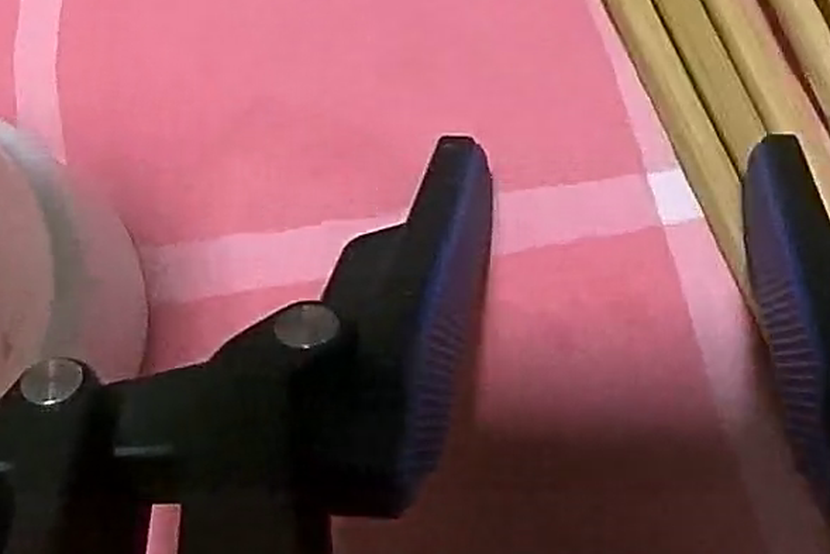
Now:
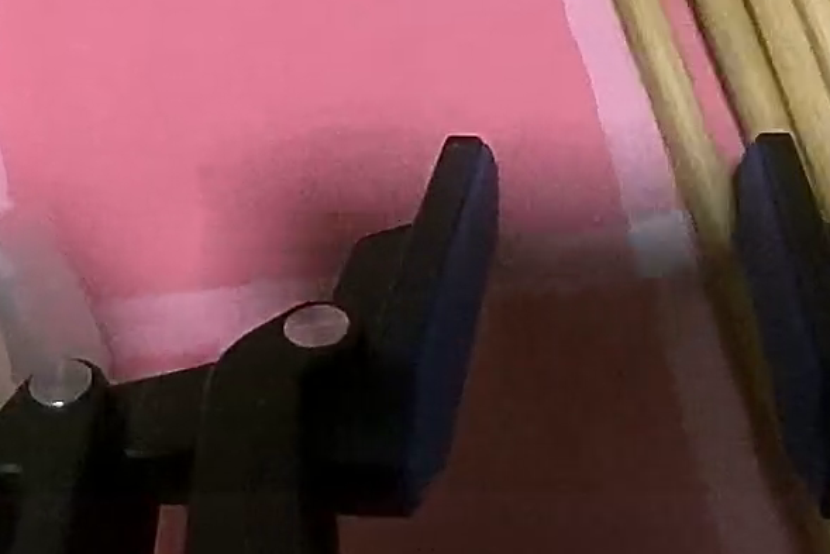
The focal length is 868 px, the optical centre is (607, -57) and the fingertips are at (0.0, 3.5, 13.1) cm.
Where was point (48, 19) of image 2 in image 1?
[116, 3]
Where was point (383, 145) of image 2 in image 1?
[408, 109]
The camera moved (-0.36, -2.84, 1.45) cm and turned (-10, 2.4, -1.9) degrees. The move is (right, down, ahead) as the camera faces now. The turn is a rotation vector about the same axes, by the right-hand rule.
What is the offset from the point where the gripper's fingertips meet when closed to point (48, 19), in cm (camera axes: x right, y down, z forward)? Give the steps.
Match in image 1: (116, 3)
Lens distortion: large, but it has little effect on this depth
With the camera's turn undone = (116, 3) rotated by (10, -2.4, 1.9) degrees = (65, -167)
Parallax in y = -167 - 19 = -186 px
Pixels from centre = -167 - (-57) = -110 px
Depth = (focal length * move down - pixels from centre * move ahead) / parallax = (868 * (-2.84) - (-110) * 1.45) / (-186) = (-2465.12 - (-159.5)) / (-186) = -2305.62 / (-186) = 12.4 cm
Right of the camera: about -9.4 cm
Down from the camera: about 1.3 cm
From the fingertips = (right, down, depth) - fingertips = (-9.4, 1.3, 12.4) - (0.0, 3.5, 13.1) = (-9.4, -2.2, -0.7) cm
Between the fingers? no
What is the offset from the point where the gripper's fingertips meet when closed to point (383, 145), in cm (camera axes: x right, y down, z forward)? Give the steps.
Match in image 1: (408, 109)
Lens distortion: small
With the camera's turn undone = (408, 109) rotated by (10, -2.4, 1.9) degrees = (370, -51)
Parallax in y = -51 - 145 = -196 px
Pixels from centre = -51 - (-57) = 6 px
Depth = (focal length * move down - pixels from centre * move ahead) / parallax = (868 * (-2.84) - 6 * 1.45) / (-196) = (-2465.12 - 8.7) / (-196) = -2473.82 / (-196) = 12.6 cm
Right of the camera: about -3.4 cm
Down from the camera: about 3.1 cm
From the fingertips = (right, down, depth) - fingertips = (-3.4, 3.1, 12.6) - (0.0, 3.5, 13.1) = (-3.4, -0.4, -0.5) cm
Between the fingers? maybe
